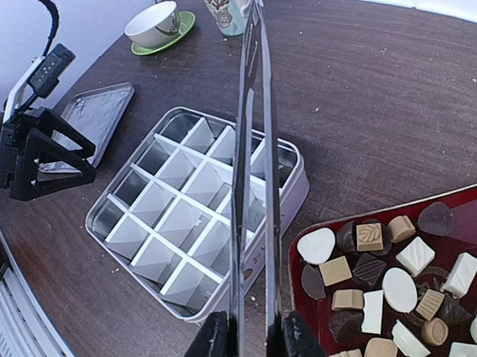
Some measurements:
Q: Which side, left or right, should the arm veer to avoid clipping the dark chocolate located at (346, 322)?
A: Left.
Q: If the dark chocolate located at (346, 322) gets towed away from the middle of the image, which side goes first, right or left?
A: Right.
